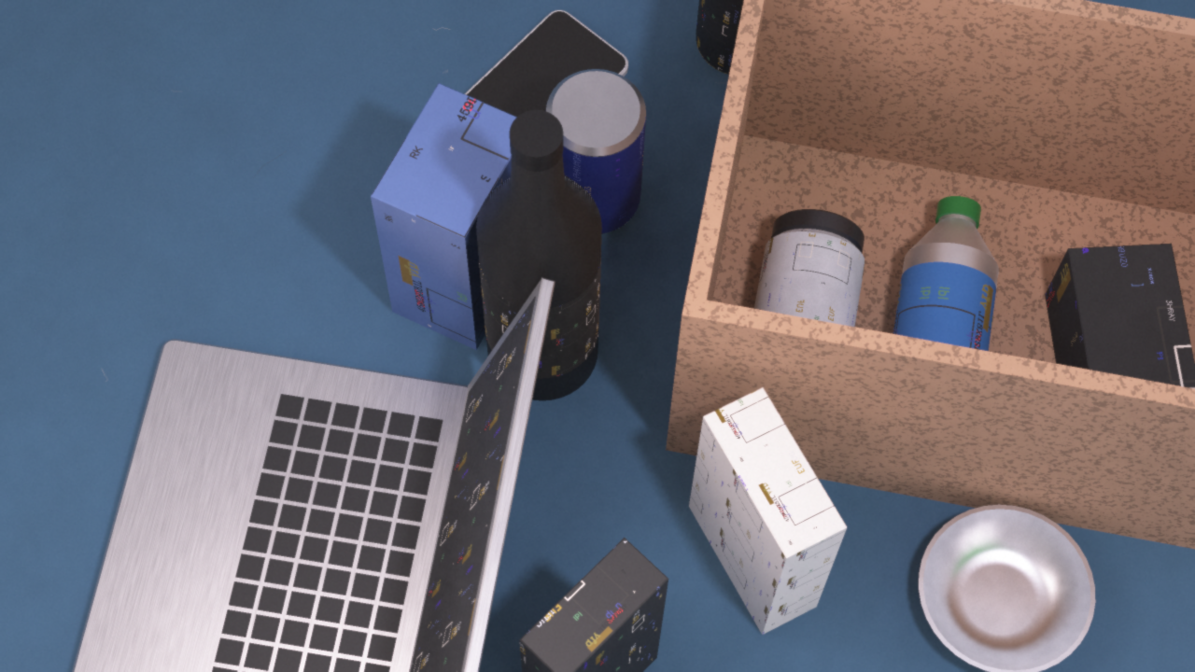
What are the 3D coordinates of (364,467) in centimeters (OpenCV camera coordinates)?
(-15.4, 8.7, 136.8)

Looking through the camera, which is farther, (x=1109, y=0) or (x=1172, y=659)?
(x=1109, y=0)

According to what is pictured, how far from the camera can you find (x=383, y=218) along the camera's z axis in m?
1.292

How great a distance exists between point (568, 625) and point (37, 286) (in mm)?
502

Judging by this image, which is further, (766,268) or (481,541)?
(766,268)

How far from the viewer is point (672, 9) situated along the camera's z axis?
1530 millimetres

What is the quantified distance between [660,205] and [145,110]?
1.243ft

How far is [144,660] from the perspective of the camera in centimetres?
131.5

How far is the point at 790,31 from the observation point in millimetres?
1351

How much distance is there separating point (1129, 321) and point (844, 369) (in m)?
0.244

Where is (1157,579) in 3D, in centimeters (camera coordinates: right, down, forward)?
(36.8, 16.0, 135.7)

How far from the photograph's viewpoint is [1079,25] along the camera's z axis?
50.49 inches

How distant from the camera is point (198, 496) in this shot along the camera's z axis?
1.360 meters

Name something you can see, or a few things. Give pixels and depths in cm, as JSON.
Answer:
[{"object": "bottle", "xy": [539, 245], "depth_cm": 121.2}]

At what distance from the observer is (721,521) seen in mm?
1303

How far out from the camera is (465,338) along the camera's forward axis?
1.406 m

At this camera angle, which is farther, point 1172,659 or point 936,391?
point 1172,659

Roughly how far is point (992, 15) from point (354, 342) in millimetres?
480
